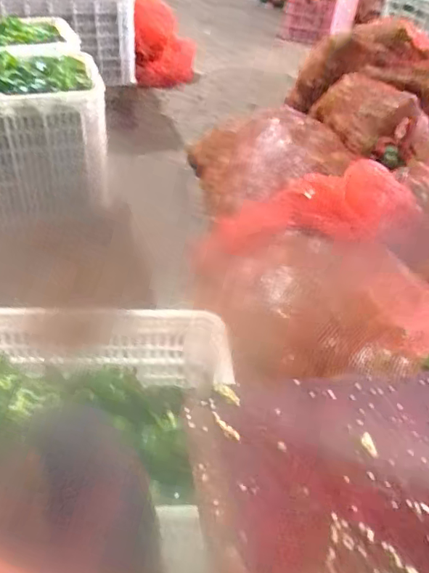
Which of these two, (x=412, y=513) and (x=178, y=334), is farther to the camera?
(x=178, y=334)

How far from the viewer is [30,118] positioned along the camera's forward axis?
105.4 cm

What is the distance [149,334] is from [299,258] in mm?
384

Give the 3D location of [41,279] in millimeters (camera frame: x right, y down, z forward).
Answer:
(-436, -15, 1203)

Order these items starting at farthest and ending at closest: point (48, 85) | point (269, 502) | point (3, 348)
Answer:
1. point (48, 85)
2. point (3, 348)
3. point (269, 502)

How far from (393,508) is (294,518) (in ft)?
0.328

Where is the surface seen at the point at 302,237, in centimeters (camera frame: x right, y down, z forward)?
(17.6, -9.7, 102.5)

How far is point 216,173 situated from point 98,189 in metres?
0.503

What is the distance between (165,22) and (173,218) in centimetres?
104.1

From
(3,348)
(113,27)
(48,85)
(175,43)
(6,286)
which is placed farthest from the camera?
(175,43)

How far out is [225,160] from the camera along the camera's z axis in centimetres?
154.9

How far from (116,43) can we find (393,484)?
1793 millimetres

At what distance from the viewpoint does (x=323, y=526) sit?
45.1 centimetres

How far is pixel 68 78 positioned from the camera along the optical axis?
111.2cm

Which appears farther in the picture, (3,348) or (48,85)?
(48,85)

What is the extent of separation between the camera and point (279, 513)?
0.457m

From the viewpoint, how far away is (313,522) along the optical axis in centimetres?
45.4

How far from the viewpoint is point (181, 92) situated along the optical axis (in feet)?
7.861

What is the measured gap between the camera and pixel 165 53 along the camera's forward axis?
7.697 ft

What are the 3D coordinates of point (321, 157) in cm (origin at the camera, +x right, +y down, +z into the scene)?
(25.6, -30.5, 124.9)

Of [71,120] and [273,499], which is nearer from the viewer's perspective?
[273,499]

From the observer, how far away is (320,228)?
1000 millimetres

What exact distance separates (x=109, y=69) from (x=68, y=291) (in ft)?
3.381
